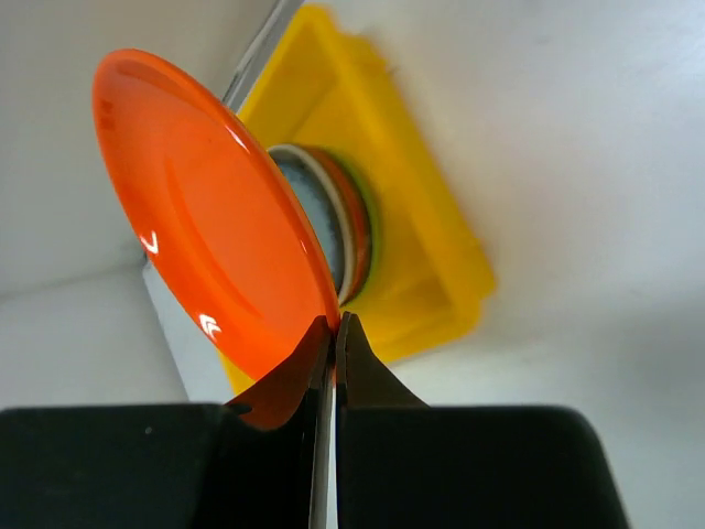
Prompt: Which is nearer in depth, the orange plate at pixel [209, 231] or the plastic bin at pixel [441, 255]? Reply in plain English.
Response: The orange plate sits closer.

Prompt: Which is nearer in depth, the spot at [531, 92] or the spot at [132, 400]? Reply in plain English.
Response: The spot at [531, 92] sits closer.

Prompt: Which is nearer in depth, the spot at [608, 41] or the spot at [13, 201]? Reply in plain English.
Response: The spot at [608, 41] sits closer.

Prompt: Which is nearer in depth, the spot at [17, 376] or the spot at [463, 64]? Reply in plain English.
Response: The spot at [463, 64] sits closer.

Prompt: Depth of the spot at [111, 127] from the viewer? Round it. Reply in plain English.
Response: It's roughly 0.18 metres from the lens.

